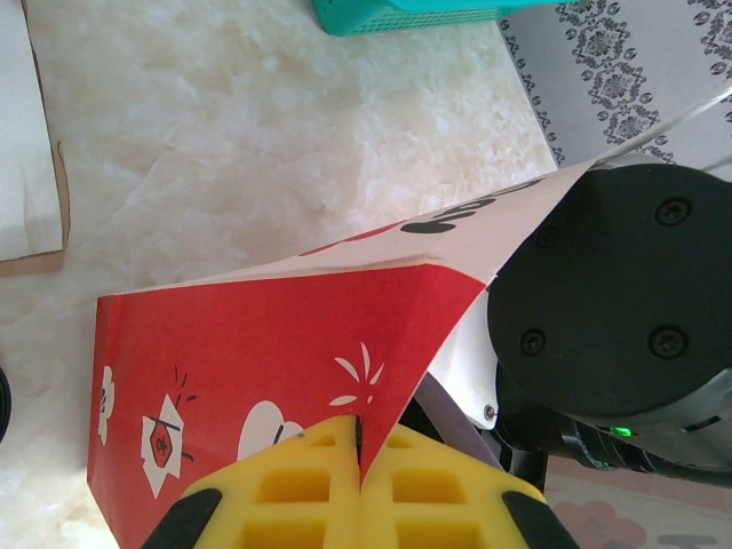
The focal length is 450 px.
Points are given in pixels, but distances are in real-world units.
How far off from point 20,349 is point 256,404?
220 millimetres

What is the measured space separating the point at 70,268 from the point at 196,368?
18.6 cm

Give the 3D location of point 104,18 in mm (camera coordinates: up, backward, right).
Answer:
(180, -308, -176)

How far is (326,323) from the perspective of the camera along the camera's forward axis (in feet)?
0.326

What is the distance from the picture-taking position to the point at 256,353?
12.0 cm

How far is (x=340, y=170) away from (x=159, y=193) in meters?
0.159

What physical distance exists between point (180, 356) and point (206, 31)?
0.299 meters

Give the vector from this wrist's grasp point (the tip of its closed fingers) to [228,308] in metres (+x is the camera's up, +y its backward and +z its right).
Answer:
(0.025, -0.038, -0.039)

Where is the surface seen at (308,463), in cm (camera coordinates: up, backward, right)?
(-3.0, -7.2, -0.8)

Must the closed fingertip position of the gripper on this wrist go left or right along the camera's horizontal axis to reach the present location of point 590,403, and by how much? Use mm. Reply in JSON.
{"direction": "right", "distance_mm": 45}

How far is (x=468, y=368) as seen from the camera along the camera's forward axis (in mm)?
180

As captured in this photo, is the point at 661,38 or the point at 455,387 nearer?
the point at 455,387

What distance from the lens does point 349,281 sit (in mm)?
95

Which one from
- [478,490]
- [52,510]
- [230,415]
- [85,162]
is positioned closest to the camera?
[478,490]

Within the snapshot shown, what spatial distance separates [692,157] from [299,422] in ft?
2.221

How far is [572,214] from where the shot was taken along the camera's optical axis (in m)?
0.109

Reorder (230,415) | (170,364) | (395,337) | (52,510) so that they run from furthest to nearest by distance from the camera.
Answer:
(52,510) > (170,364) > (230,415) > (395,337)

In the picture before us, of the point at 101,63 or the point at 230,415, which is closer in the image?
the point at 230,415

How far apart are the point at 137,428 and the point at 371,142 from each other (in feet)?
1.076

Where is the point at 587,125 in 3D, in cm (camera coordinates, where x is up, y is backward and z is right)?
(22.1, -64.5, 33.1)

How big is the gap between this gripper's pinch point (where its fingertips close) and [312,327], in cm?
2.7

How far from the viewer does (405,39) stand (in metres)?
0.479

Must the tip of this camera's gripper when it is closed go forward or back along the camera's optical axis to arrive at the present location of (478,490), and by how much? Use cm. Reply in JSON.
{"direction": "back", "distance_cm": 2.9}

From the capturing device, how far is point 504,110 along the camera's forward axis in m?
0.567

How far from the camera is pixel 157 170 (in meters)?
0.316

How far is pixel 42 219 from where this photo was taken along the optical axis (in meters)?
0.244

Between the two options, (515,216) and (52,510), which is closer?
(515,216)
